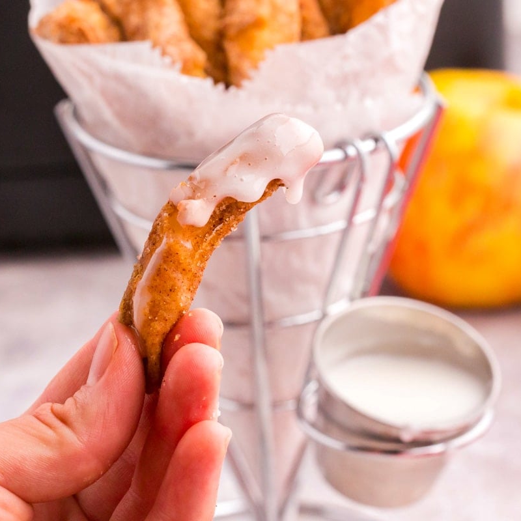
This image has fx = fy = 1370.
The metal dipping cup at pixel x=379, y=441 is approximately 5.4 centimeters in width.
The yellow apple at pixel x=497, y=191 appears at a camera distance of 49.1 centimeters.
